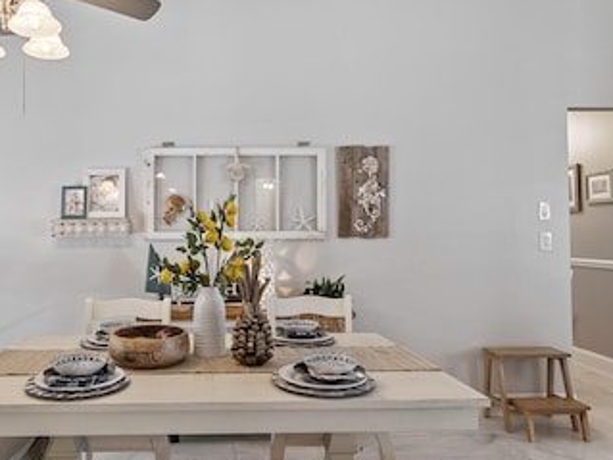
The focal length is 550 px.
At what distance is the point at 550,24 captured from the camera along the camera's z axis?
3.95 meters

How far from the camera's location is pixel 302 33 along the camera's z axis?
3652 millimetres

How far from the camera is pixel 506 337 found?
3959 mm

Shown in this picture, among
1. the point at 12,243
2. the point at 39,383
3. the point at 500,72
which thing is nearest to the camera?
the point at 39,383

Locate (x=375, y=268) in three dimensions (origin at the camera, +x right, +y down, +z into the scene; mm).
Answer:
(422, 247, 3776)

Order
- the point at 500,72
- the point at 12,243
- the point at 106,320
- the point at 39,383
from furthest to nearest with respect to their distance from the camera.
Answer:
1. the point at 500,72
2. the point at 12,243
3. the point at 106,320
4. the point at 39,383

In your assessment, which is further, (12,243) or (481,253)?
(481,253)

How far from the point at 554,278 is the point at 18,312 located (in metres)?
3.52

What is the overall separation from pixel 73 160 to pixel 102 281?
81 cm

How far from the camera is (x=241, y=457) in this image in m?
3.02

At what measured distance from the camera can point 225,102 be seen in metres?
3.56

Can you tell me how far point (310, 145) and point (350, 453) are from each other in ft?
6.70

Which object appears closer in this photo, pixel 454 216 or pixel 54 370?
pixel 54 370

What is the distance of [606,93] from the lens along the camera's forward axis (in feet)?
13.2

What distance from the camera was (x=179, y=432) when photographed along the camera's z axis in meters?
1.52

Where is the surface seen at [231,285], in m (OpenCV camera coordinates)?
(-0.42, 0.30, 2.96)

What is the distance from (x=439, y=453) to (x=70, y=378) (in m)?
2.32

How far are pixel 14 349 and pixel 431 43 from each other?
3.15 m

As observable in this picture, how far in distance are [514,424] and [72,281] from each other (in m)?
2.92

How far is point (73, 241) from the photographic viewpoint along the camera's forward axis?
3.38 m

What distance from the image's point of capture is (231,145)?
11.7 ft

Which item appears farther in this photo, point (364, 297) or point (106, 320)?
point (364, 297)

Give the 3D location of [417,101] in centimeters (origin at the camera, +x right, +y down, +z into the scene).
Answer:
(71, -86, 381)
